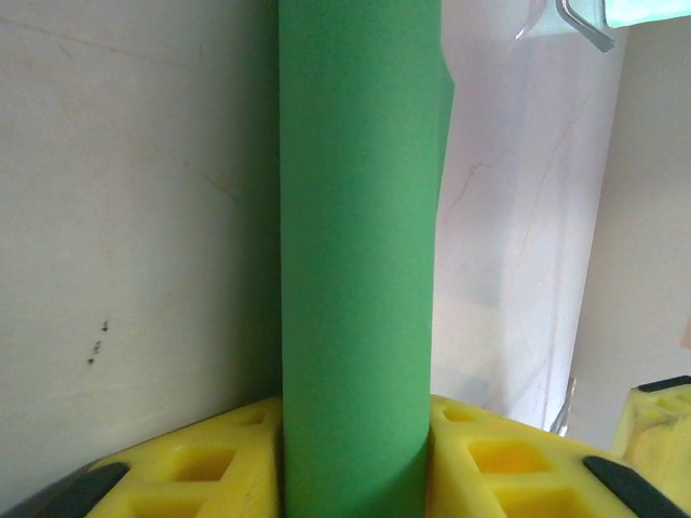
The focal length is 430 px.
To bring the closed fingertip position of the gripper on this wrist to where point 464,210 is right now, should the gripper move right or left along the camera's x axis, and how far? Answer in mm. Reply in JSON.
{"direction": "right", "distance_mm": 46}

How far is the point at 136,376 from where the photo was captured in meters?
0.070

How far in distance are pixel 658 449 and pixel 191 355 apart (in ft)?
0.564

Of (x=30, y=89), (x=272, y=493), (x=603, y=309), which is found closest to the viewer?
(x=30, y=89)

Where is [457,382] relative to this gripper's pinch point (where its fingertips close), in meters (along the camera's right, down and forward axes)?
(0.050, 0.023, 0.105)

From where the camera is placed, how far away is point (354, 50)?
60 mm

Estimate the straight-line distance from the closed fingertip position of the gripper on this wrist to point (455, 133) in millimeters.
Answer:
105

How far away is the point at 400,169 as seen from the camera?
6.3 cm

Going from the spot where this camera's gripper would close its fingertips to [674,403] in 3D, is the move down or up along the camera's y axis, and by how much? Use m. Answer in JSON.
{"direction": "down", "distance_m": 0.023}

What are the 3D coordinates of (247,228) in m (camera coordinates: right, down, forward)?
(-0.019, -0.006, 0.084)

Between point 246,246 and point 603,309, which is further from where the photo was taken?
point 603,309

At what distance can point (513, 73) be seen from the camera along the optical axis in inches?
7.50

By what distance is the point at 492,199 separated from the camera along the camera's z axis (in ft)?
0.639

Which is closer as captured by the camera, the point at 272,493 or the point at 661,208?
the point at 272,493

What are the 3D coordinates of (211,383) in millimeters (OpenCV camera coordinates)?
(-26, 24, 83)

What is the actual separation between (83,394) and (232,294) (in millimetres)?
30

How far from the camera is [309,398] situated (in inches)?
2.63

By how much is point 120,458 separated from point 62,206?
40mm

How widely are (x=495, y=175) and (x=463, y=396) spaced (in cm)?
10.8

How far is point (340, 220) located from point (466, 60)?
11.7cm

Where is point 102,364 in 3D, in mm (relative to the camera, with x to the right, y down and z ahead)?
(-38, 16, 65)

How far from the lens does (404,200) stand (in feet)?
0.210

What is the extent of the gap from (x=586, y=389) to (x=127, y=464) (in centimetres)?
66.9

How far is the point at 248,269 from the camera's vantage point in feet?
0.281

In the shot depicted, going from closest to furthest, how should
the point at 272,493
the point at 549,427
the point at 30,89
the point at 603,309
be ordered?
1. the point at 30,89
2. the point at 272,493
3. the point at 549,427
4. the point at 603,309

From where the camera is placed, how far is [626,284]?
1.813 feet
